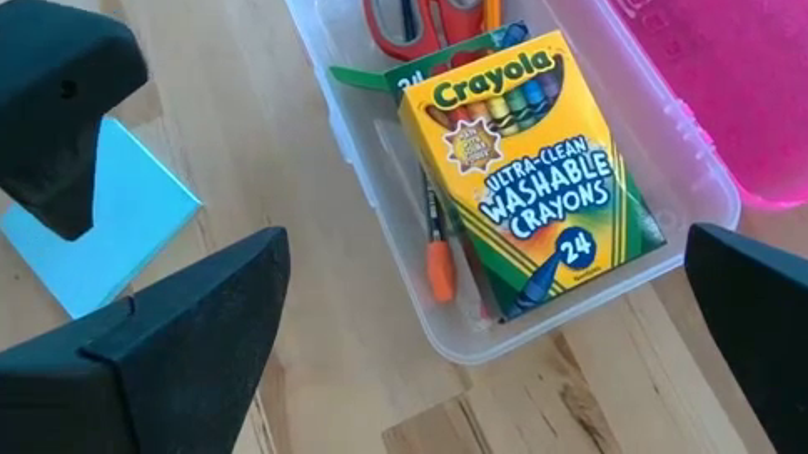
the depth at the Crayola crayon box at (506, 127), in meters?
Approximately 0.21 meters
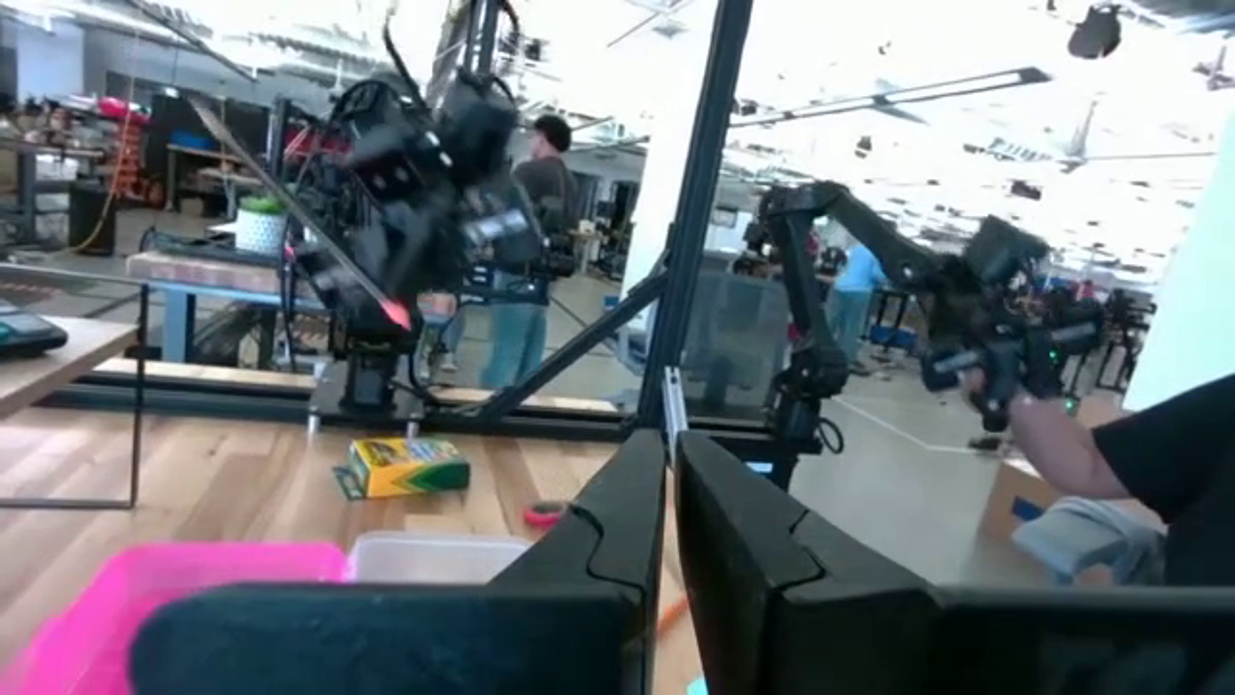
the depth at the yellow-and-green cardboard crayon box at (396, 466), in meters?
Approximately 0.58 meters
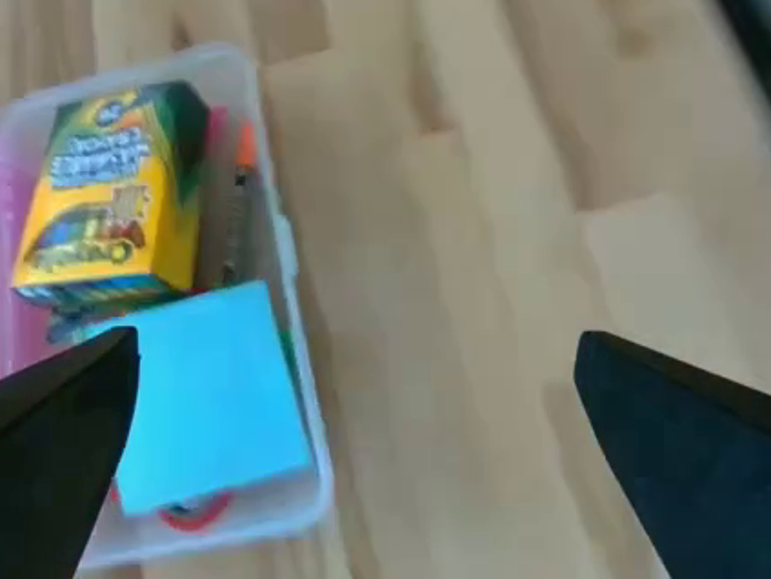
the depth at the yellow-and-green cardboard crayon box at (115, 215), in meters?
Approximately 0.24 meters
